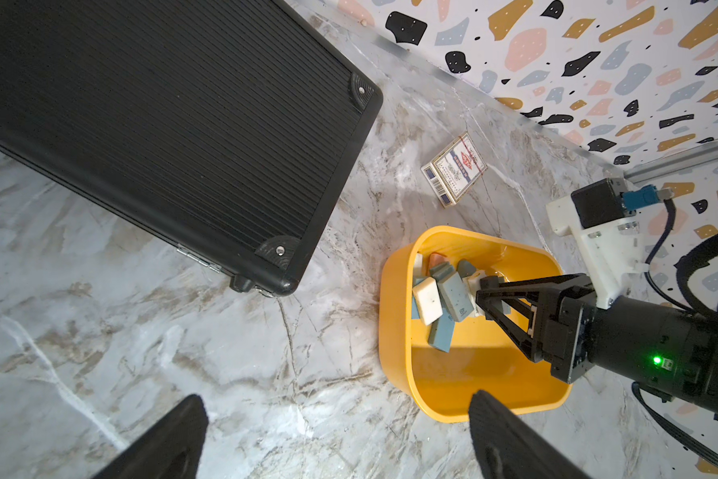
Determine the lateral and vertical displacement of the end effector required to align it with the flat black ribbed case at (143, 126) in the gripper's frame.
left by 123 mm; up by 77 mm
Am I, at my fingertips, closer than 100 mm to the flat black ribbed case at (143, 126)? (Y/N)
N
